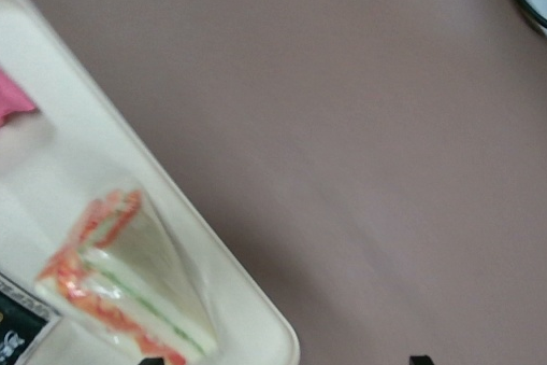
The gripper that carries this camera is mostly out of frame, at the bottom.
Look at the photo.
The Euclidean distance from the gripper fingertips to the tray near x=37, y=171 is 28.0 cm.
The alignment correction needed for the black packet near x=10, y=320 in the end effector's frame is 21.0 cm to the left and 3.7 cm down.
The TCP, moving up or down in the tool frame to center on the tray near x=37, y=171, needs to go 6.8 cm up.
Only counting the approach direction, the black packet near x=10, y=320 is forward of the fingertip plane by 13.3 cm.
